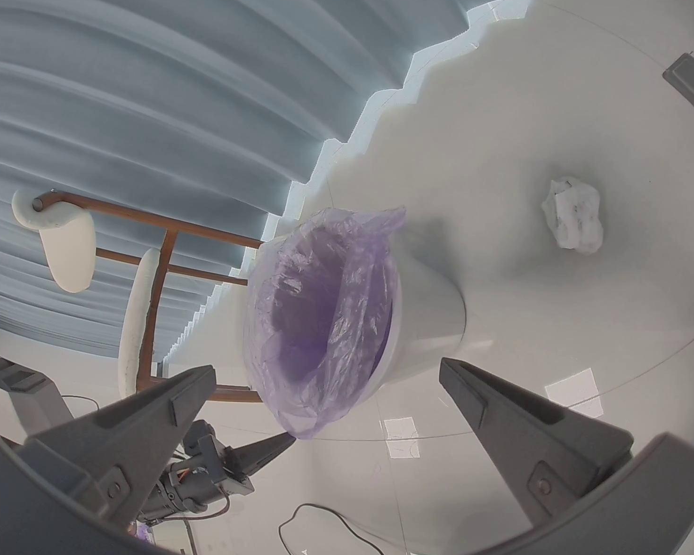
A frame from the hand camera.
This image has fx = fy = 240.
Input: I'd like the distance from the camera to the spot at pixel column 370, row 241.
Output: The camera is 0.204 metres from the spot at pixel column 370, row 241.
Input: Distance between the spot at pixel column 481, row 298 and the spot at pixel column 339, row 457 please
Output: About 0.472 metres apart.
Input: Depth check: is the spot at pixel column 463, row 320 in front of the spot at pixel column 339, row 457 from the camera's point of view? Yes or no?
Output: yes
Input: distance the spot at pixel column 228, row 343 and the spot at pixel column 370, row 241
Output: Around 1.103 metres, point to point.
Input: Estimate the distance between the camera and the spot at pixel column 481, row 346.
Output: I'd estimate 0.354 metres.
Input: The spot at pixel column 481, row 298 or the spot at pixel column 228, row 343: which one is farther away from the camera?
Output: Probably the spot at pixel column 228, row 343.
Input: Please tell me the depth of the spot at pixel column 465, row 221 as seen from the camera.
Output: The spot at pixel column 465, row 221 sits about 0.401 metres away.
